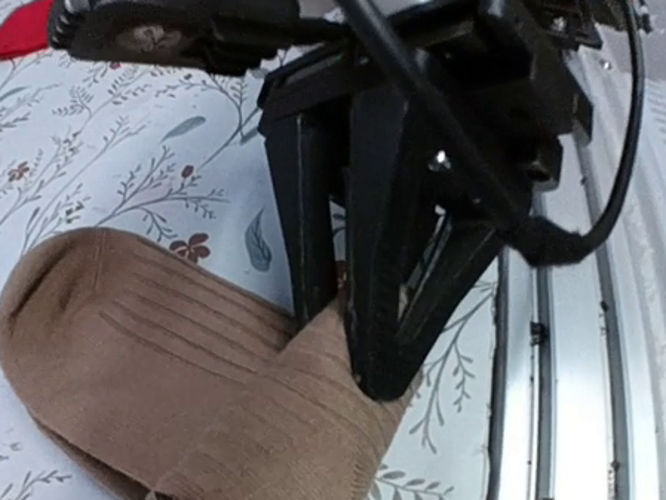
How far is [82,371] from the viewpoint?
0.152 m

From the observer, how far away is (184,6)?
0.090 meters

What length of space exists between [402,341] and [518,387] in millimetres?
56

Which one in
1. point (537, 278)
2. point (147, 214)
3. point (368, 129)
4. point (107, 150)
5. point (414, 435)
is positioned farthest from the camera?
point (107, 150)

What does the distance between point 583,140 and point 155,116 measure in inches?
8.25

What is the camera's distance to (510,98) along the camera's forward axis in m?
0.122

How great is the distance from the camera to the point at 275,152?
6.12 inches

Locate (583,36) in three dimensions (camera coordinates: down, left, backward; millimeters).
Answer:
(-158, -179, -315)

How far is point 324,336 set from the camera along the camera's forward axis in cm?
12.8

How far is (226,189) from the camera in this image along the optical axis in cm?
21.8

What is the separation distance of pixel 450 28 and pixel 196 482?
0.121 meters

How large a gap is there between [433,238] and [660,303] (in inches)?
4.25

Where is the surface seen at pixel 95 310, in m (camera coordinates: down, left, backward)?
(0.021, 0.085, -0.167)

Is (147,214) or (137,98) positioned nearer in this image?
(147,214)

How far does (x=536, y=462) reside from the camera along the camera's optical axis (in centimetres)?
14.2

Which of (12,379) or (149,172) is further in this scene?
(149,172)

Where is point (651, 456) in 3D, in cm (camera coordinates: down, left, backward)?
(6.9, -10.8, -13.8)

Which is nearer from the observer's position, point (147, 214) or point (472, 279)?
point (472, 279)

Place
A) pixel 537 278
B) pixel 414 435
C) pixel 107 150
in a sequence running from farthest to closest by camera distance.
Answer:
pixel 107 150 → pixel 537 278 → pixel 414 435

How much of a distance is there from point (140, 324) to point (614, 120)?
0.264 m

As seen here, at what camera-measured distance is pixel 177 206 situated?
212 millimetres

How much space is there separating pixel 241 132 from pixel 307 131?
0.107 meters

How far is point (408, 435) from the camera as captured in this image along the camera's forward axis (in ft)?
0.488
